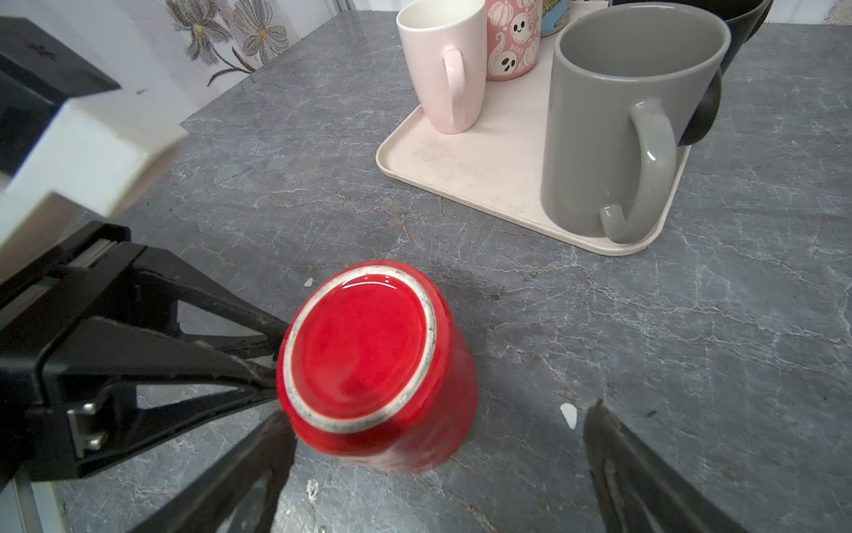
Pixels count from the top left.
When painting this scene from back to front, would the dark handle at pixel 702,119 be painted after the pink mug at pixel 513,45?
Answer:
Yes.
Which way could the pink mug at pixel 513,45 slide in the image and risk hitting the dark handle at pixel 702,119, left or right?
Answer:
Right.
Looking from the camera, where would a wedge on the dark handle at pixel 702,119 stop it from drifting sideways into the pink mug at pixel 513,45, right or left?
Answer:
Left.
